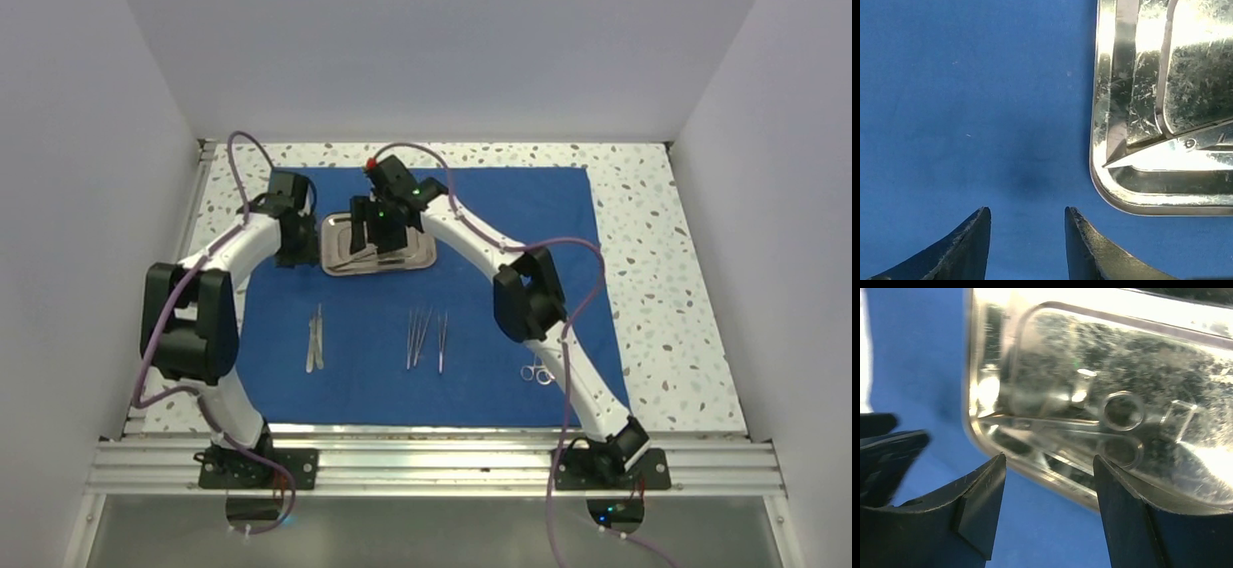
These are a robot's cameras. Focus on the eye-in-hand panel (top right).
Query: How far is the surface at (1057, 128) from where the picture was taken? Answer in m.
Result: 0.174 meters
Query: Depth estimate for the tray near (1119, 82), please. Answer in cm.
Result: 16.7 centimeters
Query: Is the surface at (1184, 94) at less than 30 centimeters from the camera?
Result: Yes
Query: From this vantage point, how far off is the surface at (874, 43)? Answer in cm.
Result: 16.4 centimeters
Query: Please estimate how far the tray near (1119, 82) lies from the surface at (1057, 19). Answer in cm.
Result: 4.4 centimeters
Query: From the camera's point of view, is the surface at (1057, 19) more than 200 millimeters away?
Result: No
